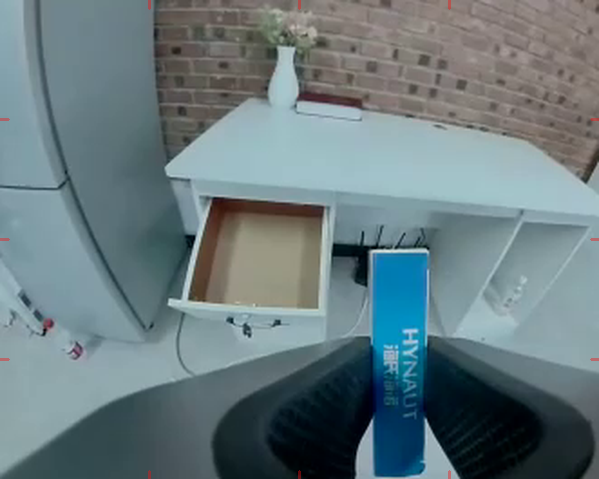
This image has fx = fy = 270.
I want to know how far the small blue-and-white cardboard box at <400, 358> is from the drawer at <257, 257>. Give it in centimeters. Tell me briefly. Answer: Best guess: 70.0 cm.
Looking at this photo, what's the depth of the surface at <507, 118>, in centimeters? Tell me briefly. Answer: 95.1 cm, roughly.
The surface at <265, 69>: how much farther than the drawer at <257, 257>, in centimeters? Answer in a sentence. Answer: The surface at <265, 69> is farther by 22.2 cm.
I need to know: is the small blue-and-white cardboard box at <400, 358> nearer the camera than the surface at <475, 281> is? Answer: Yes
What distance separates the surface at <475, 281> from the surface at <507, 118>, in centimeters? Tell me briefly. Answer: Somewhere around 81.7 cm.
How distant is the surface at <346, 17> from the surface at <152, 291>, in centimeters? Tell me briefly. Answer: Close to 133.8 cm.
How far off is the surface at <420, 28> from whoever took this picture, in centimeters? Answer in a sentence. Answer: That's 79.9 cm.
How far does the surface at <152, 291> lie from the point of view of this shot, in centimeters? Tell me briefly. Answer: 120.8 cm or so.
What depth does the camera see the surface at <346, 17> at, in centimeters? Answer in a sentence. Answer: I'd say 82.8 cm.
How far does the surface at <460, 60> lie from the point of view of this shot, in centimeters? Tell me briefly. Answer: 84.1 cm.
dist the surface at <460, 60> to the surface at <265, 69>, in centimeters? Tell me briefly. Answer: ~80.2 cm
